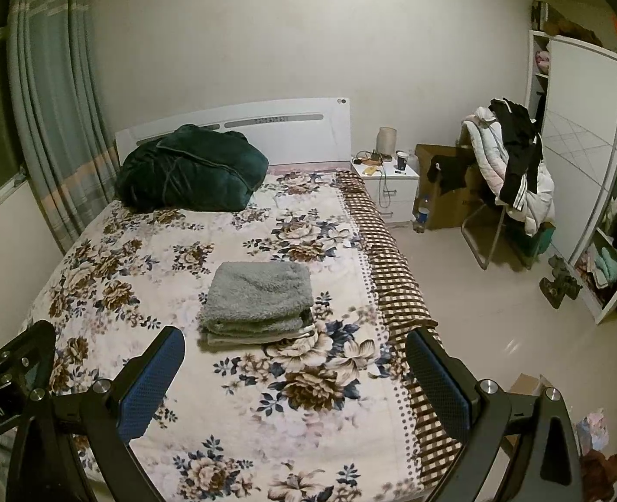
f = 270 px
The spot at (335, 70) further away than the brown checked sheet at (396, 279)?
Yes
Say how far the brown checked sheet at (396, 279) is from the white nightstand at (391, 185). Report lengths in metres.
1.128 metres
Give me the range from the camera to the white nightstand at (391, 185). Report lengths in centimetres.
192.4 centimetres
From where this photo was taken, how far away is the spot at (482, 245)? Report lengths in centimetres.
198.5 centimetres
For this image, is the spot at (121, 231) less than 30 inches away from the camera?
No
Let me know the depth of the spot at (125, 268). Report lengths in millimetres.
1072 millimetres
